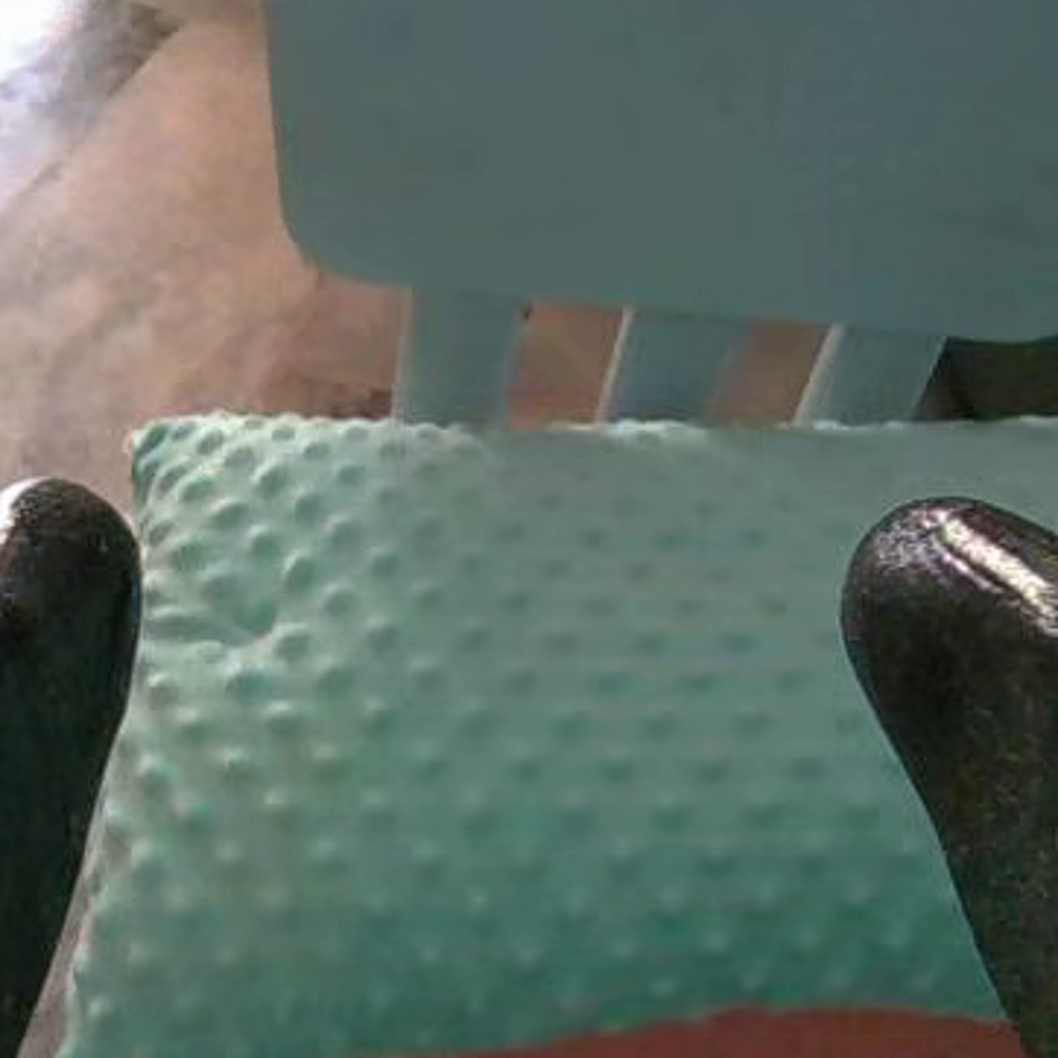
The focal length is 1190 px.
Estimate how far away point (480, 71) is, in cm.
42.1
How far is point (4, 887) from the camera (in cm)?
7.4
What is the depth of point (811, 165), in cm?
45.5
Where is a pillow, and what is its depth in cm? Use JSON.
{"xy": [562, 740], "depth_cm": 37.1}
